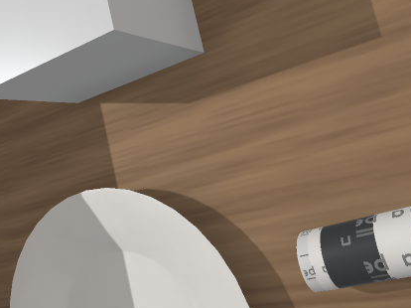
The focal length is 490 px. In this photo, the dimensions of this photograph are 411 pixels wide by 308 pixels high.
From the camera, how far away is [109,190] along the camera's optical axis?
1.119 ft

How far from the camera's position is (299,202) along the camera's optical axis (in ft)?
0.963

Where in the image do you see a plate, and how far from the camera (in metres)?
(126,291), 0.357 metres

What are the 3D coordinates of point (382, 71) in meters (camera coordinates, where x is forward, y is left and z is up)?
(0.266, -0.096, 0.045)

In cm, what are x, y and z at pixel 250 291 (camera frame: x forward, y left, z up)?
(31.2, -2.8, -8.6)

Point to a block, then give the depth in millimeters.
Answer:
(76,20), 253 millimeters

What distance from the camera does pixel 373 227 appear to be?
0.246 metres

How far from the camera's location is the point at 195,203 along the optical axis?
0.329m

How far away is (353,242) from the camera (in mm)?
248

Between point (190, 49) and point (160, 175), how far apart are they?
0.299 feet

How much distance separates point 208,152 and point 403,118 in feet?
0.399

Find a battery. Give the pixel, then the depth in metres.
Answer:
(366, 250), 0.244 metres

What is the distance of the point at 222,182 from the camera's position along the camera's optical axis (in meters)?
0.318

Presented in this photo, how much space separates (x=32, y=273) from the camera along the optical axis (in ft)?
1.275

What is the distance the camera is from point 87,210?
356mm
